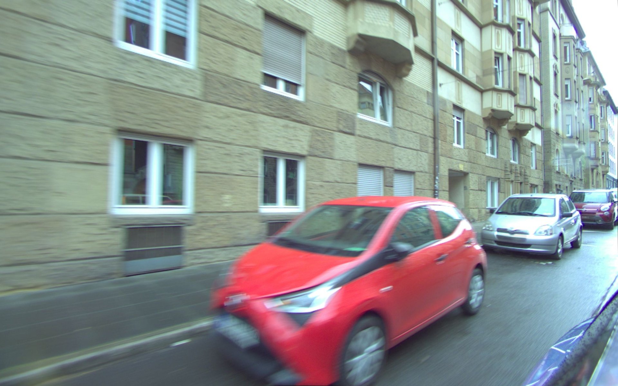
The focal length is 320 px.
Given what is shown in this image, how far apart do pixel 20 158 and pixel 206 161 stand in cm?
277

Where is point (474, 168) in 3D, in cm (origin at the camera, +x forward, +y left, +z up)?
(1501, -796, 94)

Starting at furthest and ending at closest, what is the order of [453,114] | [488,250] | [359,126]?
1. [453,114]
2. [359,126]
3. [488,250]

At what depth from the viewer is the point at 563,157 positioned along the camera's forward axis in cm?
2778

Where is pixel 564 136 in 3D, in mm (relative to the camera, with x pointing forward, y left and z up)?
(28311, -23036, 4484)

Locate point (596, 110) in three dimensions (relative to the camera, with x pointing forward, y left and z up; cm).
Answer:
(3936, -3591, 940)

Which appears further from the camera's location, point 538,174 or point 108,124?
point 538,174

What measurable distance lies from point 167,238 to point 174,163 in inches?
67.5

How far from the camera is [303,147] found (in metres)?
8.09

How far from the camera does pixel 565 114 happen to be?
28.6 meters

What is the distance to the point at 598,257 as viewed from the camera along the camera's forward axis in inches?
290

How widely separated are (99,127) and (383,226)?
4.70 m

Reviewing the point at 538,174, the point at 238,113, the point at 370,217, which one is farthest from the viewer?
the point at 538,174

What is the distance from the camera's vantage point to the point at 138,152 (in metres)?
9.76

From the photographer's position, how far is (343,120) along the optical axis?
913 centimetres

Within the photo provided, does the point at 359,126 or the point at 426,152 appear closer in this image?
the point at 359,126

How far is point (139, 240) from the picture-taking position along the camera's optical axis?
5.70 m

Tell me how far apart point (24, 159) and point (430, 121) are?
12.1 metres

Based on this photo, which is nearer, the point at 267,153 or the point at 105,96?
the point at 105,96

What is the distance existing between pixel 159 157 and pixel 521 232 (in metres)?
8.38

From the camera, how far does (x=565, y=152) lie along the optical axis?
92.3 feet

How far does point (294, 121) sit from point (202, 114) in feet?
7.75

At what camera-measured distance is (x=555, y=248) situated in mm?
7177
